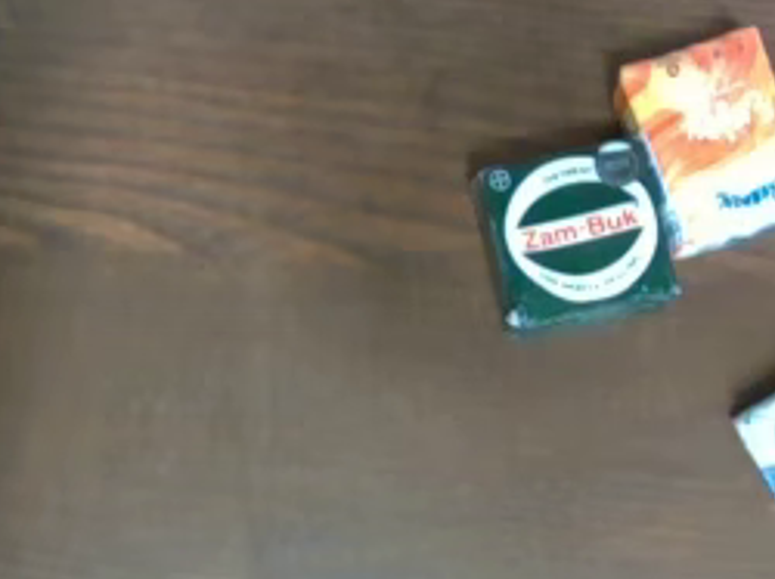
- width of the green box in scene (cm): 6.6
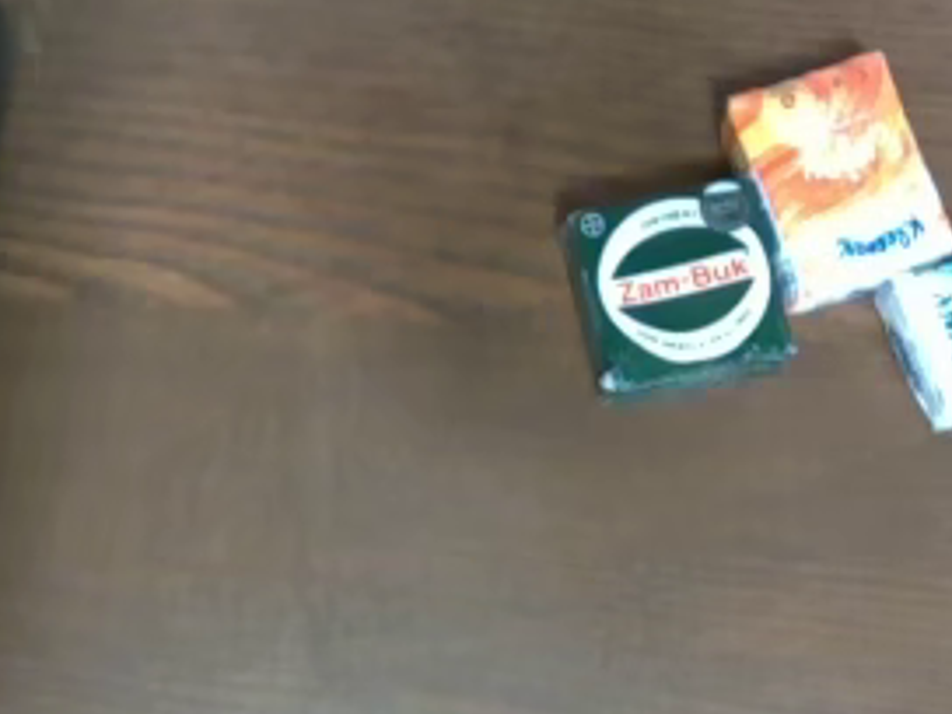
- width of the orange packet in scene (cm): 4.9
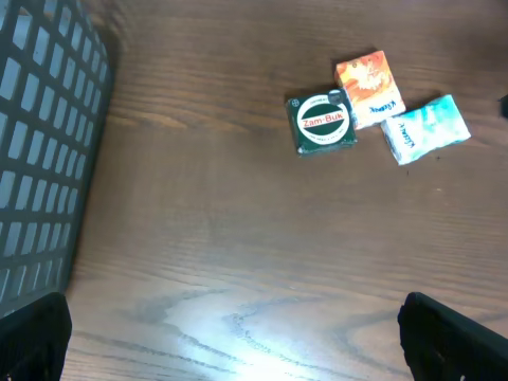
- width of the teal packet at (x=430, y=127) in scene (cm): 4.4
